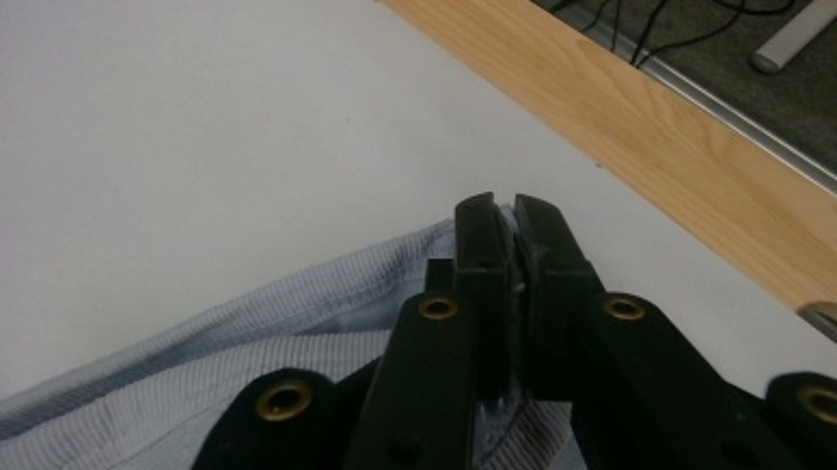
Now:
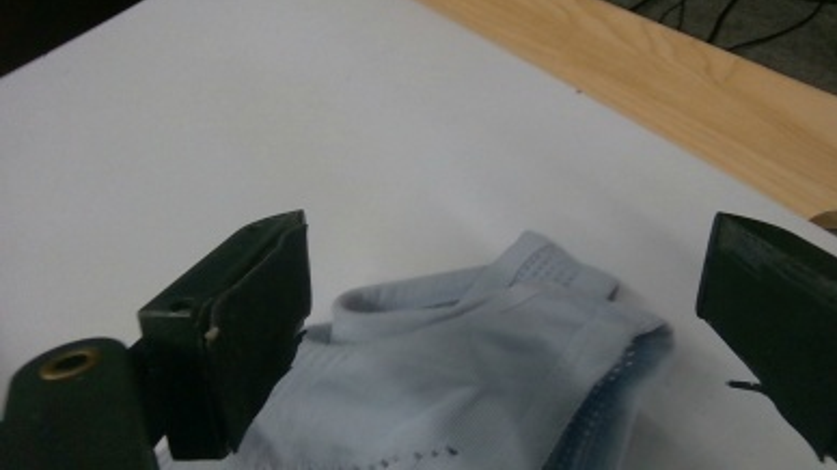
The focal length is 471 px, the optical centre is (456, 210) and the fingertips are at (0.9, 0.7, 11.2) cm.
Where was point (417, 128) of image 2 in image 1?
[430, 190]
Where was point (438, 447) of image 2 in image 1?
out of view
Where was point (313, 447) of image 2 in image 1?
out of view
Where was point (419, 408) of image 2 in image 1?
out of view
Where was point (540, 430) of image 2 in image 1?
out of view
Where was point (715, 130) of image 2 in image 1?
[713, 209]
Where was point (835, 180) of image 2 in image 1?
[817, 269]
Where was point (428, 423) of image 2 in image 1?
out of view
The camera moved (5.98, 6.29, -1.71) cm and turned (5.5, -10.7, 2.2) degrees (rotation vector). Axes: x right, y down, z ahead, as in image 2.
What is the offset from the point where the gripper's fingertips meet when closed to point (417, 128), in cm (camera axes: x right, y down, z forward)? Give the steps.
Match in image 1: (430, 190)
Lens distortion: small
With the camera's turn undone = (430, 190) rotated by (-5.5, 10.7, -2.2) degrees = (519, 235)
Disparity in y = 235 - 128 = 107 px
Pixels from centre = 235 - 210 = 25 px
Depth = (focal length * move down - pixels from centre * move ahead) / disparity = (471 * 6.29 - 25 * (-1.71)) / 107 = (2962.59 - (-42.75)) / 107 = 3005.34 / 107 = 28.1 cm
Right of the camera = (x - centre x) * depth / focal length = (417 - 456) * 28.1 / 471 = -2.3 cm
Down from the camera = (y - centre y) * depth / focal length = (128 - 210) * 28.1 / 471 = -4.9 cm
Offset = (right, down, depth) - fingertips = (-2.3, -4.9, 28.1) - (0.9, 0.7, 11.2) = (-3.2, -5.6, 16.9) cm
Between the fingers? no
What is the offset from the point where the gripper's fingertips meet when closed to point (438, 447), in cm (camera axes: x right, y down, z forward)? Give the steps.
Match in image 1: out of view, so can't triangulate
Depth by eye: about 14.2 cm
Right of the camera = (x - centre x) * depth / focal length = (438 - 456) * 14.2 / 471 = -0.5 cm
Down from the camera = (y - centre y) * depth / focal length = (447 - 210) * 14.2 / 471 = 7.1 cm
Offset = (right, down, depth) - fingertips = (-0.5, 7.1, 14.2) - (0.9, 0.7, 11.2) = (-1.4, 6.4, 3.0) cm
Between the fingers? no
